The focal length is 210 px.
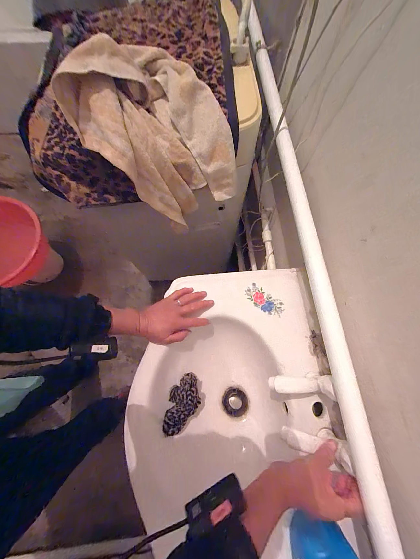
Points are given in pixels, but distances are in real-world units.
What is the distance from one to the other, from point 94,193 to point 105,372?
869 millimetres

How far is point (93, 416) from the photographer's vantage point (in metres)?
0.866

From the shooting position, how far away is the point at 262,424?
47.7cm

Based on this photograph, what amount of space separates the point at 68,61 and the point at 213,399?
2.272ft

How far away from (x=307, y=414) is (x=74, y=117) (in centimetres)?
71.0

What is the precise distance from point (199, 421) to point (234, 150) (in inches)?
23.47

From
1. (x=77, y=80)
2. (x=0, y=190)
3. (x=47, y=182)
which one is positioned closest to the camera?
(x=77, y=80)

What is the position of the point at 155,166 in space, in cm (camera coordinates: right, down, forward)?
(-10.5, -21.7, 39.9)

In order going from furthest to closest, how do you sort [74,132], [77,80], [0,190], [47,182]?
[0,190] > [47,182] > [74,132] > [77,80]

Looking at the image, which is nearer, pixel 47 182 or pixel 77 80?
pixel 77 80

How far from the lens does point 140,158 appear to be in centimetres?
38.0

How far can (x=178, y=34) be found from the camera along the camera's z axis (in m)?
0.476

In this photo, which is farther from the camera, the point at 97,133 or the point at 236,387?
the point at 236,387

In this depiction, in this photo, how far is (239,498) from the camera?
0.246 meters

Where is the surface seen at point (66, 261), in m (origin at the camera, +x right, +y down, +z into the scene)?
(-0.826, -0.104, 1.205)

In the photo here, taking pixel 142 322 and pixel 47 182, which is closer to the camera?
pixel 142 322

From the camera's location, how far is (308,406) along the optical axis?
0.408 meters

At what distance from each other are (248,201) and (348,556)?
73.8 cm

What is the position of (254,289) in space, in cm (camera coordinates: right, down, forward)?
(10.1, 2.3, 48.0)

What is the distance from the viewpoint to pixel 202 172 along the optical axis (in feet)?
1.385

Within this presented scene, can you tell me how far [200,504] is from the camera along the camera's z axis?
9.74 inches

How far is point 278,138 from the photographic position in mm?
487

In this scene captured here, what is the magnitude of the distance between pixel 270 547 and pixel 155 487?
211mm
